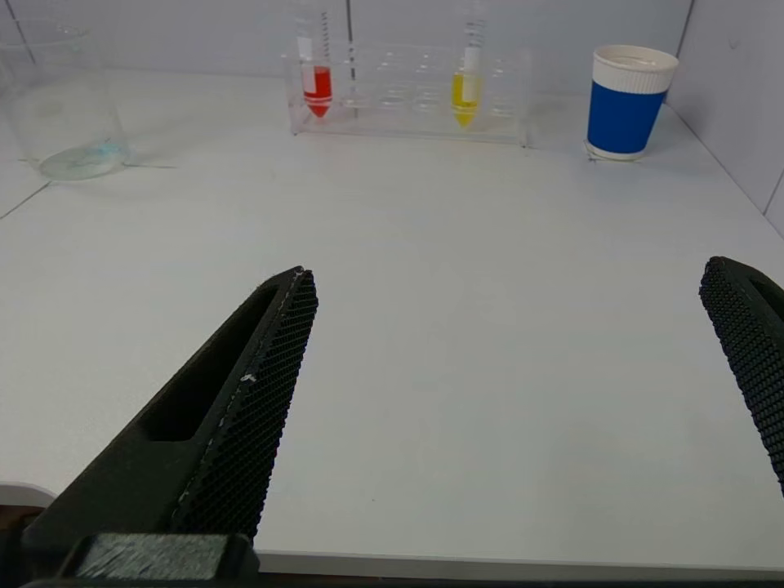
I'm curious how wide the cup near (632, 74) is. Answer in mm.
~63 millimetres.

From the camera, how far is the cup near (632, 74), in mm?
~461 millimetres.

